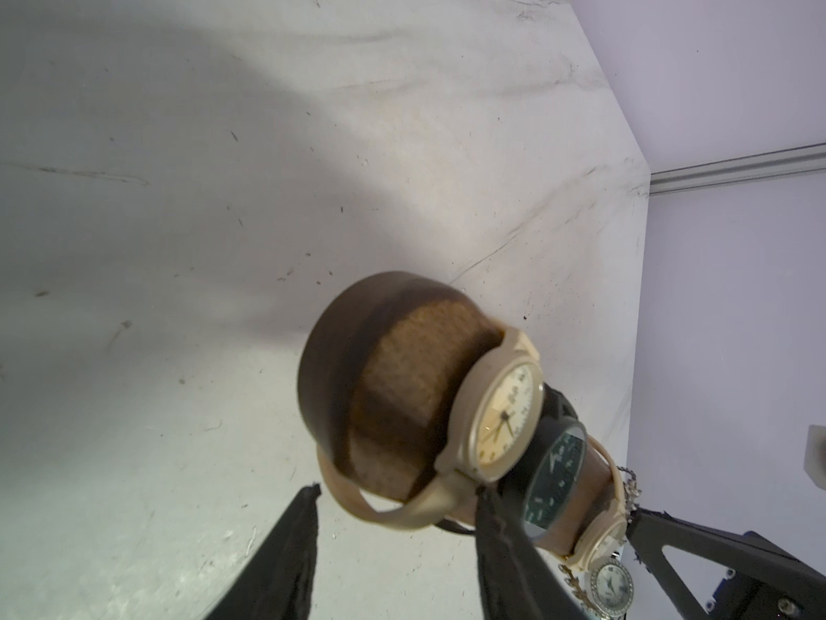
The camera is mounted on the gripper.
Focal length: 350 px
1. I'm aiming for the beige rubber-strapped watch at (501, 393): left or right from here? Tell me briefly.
Relative to the end effector, the beige rubber-strapped watch at (501, 393) falls on the right.
